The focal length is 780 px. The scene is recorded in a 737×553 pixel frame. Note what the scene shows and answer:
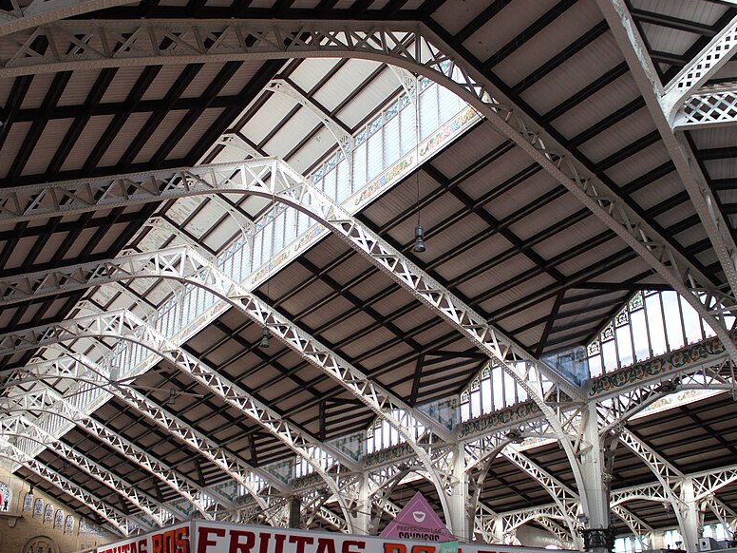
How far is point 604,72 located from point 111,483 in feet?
162

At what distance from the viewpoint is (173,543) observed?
1009 centimetres

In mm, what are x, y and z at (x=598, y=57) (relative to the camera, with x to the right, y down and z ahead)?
(5516, -5241, 18525)

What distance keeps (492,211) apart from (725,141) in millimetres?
7132

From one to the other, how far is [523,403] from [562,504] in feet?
29.1

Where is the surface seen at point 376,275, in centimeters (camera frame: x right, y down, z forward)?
(30, -5, 2852)

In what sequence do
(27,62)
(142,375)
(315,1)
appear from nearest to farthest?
(27,62) → (315,1) → (142,375)

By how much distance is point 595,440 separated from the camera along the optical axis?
27.6 m

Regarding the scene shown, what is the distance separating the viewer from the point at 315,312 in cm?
3143

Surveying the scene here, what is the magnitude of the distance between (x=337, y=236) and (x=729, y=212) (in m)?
12.3

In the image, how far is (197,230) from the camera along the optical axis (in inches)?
1308

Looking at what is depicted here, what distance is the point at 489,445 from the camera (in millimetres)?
32964

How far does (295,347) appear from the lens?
31.6 meters

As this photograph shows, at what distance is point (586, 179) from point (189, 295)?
2120 centimetres

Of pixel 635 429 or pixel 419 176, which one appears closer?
pixel 419 176

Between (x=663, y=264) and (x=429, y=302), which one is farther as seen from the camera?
(x=429, y=302)

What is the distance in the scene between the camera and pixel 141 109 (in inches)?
705

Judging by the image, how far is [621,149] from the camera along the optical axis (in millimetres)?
20586

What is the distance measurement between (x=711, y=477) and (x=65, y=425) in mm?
39899

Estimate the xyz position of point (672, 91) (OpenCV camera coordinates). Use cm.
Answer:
(685, -416, 1739)

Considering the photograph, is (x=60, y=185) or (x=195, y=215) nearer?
(x=60, y=185)

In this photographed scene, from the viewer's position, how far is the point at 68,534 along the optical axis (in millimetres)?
67403

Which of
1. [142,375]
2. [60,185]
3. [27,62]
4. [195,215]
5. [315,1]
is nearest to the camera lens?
[27,62]
